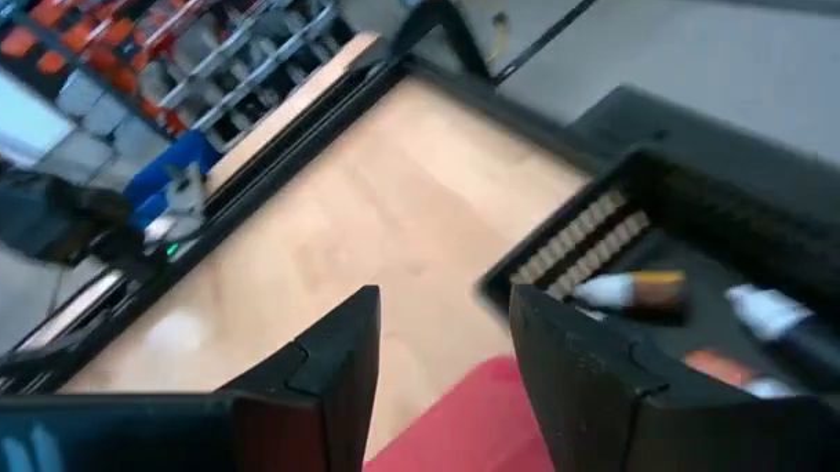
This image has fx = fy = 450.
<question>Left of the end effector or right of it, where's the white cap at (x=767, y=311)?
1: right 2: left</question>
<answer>1</answer>
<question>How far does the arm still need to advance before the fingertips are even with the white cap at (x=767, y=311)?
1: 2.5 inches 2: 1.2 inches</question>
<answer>1</answer>
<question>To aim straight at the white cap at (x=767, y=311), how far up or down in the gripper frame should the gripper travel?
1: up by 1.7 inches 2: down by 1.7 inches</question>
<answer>2</answer>
